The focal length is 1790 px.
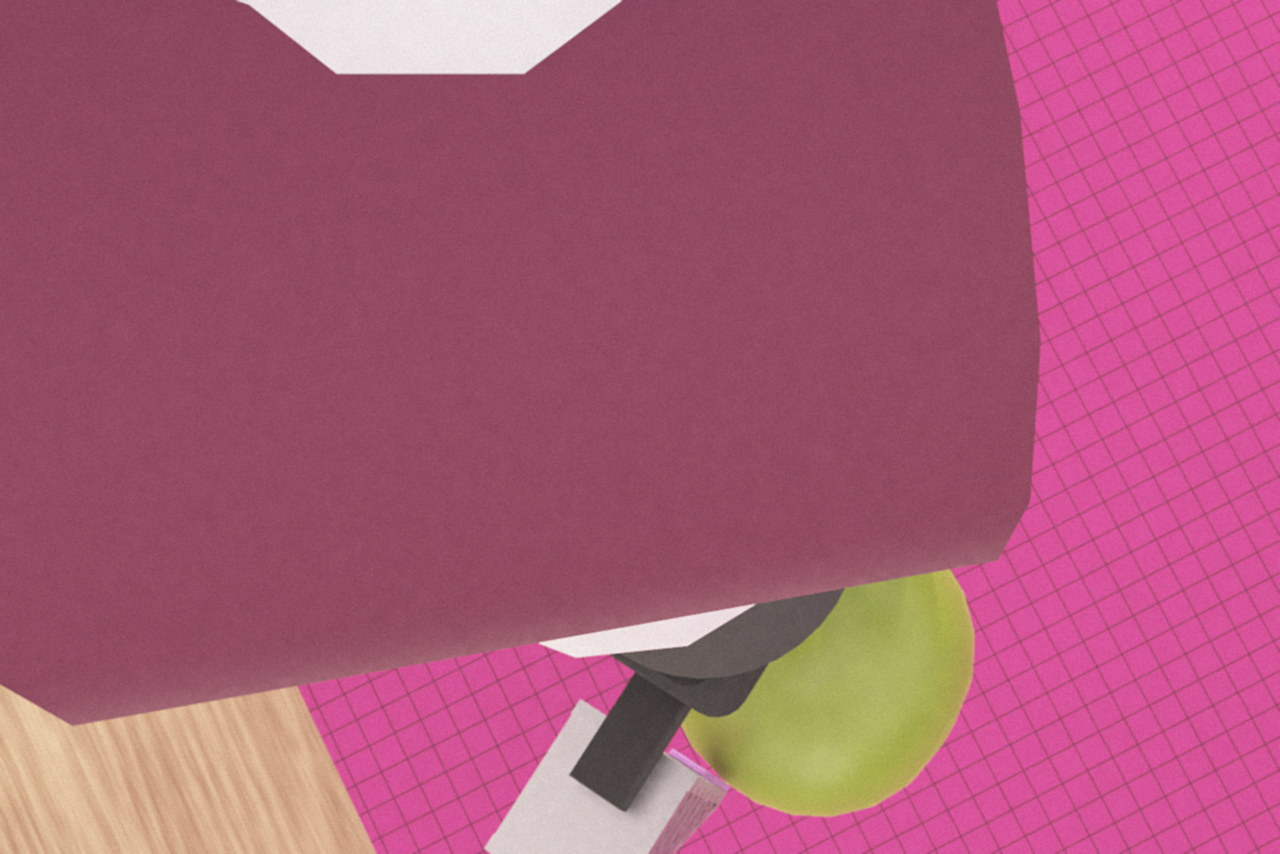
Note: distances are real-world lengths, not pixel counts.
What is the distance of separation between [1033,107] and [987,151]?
1.877 ft

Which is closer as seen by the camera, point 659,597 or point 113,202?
point 113,202

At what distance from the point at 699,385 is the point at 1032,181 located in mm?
568

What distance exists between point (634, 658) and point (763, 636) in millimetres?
27

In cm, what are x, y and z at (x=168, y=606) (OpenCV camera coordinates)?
(-4.6, 1.7, 17.3)

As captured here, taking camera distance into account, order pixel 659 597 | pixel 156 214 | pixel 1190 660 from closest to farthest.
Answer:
1. pixel 156 214
2. pixel 659 597
3. pixel 1190 660

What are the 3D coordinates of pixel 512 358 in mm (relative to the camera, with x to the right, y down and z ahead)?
(-12, -6, 162)

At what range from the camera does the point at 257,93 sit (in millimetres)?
159

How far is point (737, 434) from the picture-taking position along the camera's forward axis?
0.17 meters

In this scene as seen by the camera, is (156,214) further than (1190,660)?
No

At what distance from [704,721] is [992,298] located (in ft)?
0.87

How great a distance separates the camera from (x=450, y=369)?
0.16 metres

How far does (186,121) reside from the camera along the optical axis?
0.520 feet

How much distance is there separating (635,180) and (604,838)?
223 millimetres

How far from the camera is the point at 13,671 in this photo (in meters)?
0.18

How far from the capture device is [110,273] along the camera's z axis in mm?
157

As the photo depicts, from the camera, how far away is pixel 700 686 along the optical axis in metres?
0.33

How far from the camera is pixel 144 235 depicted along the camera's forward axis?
0.16 m

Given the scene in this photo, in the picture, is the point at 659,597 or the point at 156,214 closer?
the point at 156,214

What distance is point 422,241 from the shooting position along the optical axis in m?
0.16

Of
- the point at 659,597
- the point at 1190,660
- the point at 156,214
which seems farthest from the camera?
the point at 1190,660

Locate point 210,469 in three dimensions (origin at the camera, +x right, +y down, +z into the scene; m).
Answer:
(-0.039, 0.004, 0.163)

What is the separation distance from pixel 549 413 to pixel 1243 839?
58.3cm
